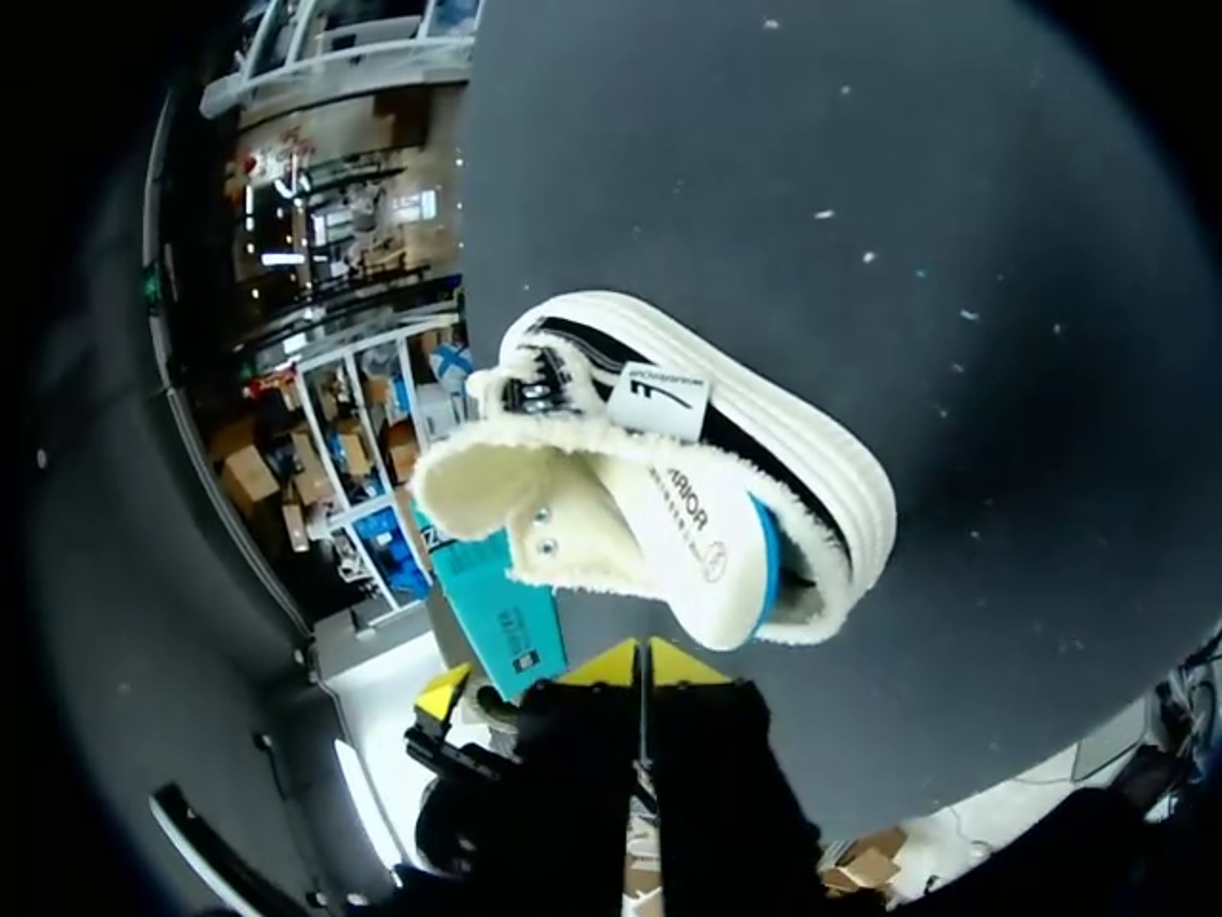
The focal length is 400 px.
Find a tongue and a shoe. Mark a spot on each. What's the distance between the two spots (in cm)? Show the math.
Tongue: pixel (707, 535), depth ≈ 13.7 cm
Shoe: pixel (757, 526), depth ≈ 11.9 cm
Gap across the image ≈ 1.3 cm
Depth gap = 13.7 - 11.9 = 1.8 cm
Distance = sqrt(gap across the image^2 + depth gap^2) = sqrt(1.3^2 + 1.8^2) = 2.2 cm
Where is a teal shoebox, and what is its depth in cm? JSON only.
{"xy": [510, 625], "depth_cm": 56.0}
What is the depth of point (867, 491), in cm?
12.7
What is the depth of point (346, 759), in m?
2.253
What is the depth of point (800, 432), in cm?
13.4
